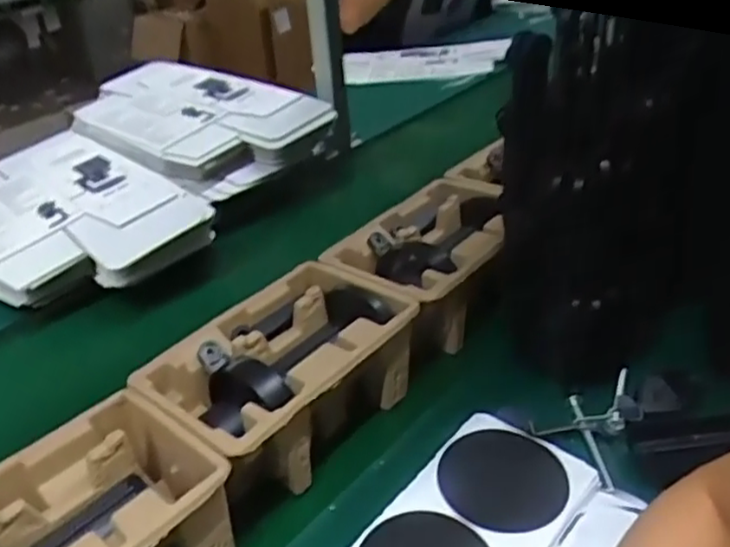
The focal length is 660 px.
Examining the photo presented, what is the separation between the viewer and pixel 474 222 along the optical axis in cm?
74.4

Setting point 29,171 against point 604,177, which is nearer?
point 604,177

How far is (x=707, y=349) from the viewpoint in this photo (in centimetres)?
57.9

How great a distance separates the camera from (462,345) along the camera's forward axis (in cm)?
65.5

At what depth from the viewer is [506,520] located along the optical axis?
1.572 ft

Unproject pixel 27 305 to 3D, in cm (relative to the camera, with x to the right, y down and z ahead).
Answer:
(-42.5, 4.0, 80.4)

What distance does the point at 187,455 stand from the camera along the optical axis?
476mm

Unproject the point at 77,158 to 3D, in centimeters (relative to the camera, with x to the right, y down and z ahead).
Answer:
(-44.3, -17.7, 99.0)

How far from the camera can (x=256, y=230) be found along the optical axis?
1.153 m

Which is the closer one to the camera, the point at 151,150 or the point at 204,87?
the point at 151,150

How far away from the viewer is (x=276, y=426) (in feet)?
1.595

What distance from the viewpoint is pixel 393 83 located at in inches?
60.48

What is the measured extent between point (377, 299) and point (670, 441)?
0.876 feet

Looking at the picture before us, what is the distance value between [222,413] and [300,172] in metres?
0.588

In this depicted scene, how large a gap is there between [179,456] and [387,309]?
21.9 cm

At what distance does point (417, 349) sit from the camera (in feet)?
2.094

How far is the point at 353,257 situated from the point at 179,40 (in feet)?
7.464

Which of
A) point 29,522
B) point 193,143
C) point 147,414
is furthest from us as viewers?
point 193,143

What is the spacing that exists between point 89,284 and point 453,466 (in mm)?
545

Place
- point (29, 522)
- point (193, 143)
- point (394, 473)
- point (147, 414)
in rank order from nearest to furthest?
point (29, 522), point (147, 414), point (394, 473), point (193, 143)

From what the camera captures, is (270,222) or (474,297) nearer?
(474,297)

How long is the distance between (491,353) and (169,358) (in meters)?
0.306

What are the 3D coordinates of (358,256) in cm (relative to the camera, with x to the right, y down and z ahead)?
(-0.7, -1.7, 66.7)
